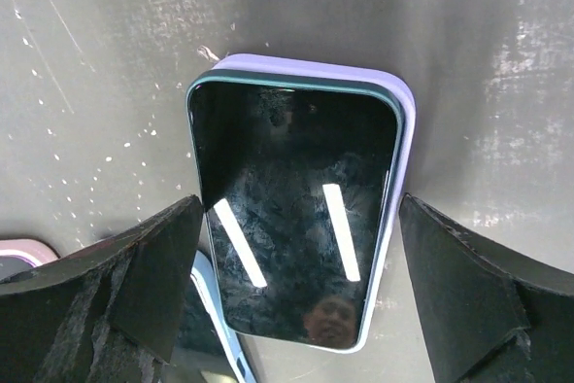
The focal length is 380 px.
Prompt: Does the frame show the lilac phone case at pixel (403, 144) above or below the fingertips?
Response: above

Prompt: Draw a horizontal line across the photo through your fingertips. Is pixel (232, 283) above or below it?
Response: below

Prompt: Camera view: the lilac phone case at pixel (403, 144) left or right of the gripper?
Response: right

